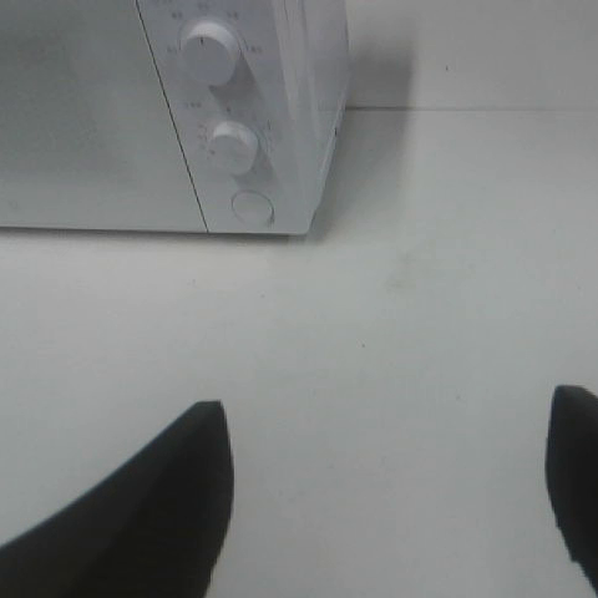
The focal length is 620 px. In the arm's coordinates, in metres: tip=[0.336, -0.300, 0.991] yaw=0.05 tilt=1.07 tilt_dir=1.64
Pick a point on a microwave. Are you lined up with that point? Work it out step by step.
Microwave: at (145, 115)
Spot straight below the gripper: below the image
Offset right in the image ~ -0.175 m
Offset up in the image ~ 0.354 m
Image right, in the arm's axes = (cos(yaw), sin(yaw)) = (cos(0.05), sin(0.05)) = (0.999, 0.050)
Image up, in the arm's axes = (-sin(yaw), cos(yaw)) = (-0.050, 0.999)
Move = offset right * image right + offset up * image up = -0.175 * (0.999, 0.050) + 0.354 * (-0.050, 0.999) = (-0.193, 0.345) m
Target = tip + move = (0.336, -0.300) + (-0.193, 0.345) = (0.143, 0.045) m
Distance to move = sqrt((-0.193)**2 + 0.345**2) = 0.395 m
Lined up (within 0.02 m)? 0.395 >= 0.02, so no
